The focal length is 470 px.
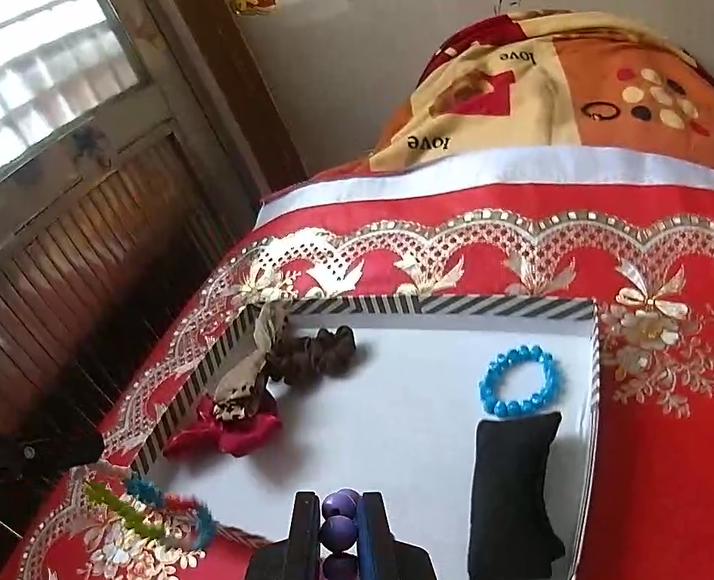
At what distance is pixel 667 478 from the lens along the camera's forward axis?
0.733 feet

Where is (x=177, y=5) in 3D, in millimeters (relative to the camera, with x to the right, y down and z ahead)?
(-303, -537, 690)

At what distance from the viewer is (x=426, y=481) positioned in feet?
0.915

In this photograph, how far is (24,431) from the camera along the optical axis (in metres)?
0.474

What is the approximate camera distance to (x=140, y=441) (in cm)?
41.0

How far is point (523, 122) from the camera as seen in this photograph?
0.501m

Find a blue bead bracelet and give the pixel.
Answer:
(520, 381)

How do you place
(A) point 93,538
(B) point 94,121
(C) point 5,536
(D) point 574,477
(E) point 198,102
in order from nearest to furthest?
1. (D) point 574,477
2. (A) point 93,538
3. (C) point 5,536
4. (B) point 94,121
5. (E) point 198,102

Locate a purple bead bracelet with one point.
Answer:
[343, 534]

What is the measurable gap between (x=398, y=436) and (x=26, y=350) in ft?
1.612

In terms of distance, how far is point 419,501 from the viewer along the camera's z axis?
0.269 meters

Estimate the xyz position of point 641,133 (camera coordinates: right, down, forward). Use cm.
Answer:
(31.3, -19.1, 43.2)

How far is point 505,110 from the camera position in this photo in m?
0.528

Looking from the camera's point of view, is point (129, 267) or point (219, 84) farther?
point (219, 84)

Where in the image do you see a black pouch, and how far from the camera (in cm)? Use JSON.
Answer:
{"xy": [513, 496], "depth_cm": 21.8}

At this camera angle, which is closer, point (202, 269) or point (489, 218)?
point (489, 218)

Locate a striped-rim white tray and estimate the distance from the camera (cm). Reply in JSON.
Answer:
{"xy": [400, 428], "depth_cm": 32.2}

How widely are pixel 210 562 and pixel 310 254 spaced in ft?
1.182

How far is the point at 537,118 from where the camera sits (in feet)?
1.627

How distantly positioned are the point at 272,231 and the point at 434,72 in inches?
14.37

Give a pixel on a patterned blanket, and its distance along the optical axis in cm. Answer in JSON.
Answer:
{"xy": [573, 88], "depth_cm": 54.1}

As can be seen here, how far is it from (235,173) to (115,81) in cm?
30.1
